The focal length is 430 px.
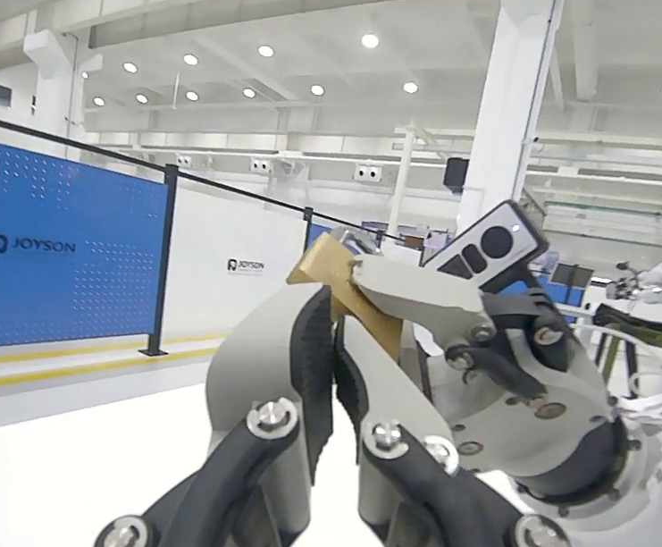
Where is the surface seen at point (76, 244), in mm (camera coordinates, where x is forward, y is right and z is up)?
(2208, -1292, 147)

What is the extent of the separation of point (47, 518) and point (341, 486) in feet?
0.94

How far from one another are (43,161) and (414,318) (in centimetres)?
237.7

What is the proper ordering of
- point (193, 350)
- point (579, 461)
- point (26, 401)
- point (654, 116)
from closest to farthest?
point (579, 461), point (26, 401), point (193, 350), point (654, 116)

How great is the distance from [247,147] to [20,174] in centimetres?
496.3

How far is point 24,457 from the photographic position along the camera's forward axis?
1.364 feet

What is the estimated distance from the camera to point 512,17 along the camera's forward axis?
329.5 centimetres

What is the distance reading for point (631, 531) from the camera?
0.19 meters

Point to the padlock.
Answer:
(320,268)

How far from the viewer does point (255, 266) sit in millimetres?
3366

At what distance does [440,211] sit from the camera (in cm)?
585.9

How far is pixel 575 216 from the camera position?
217.99 inches

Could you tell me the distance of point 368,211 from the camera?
6.23 metres

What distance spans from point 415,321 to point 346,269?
30 millimetres

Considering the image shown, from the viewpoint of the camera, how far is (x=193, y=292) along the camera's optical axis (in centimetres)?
290.2

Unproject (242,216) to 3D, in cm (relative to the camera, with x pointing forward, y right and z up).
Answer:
(316.3, -63.6, 40.3)

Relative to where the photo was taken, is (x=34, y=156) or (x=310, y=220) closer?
(x=34, y=156)

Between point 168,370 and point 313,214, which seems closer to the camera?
point 168,370
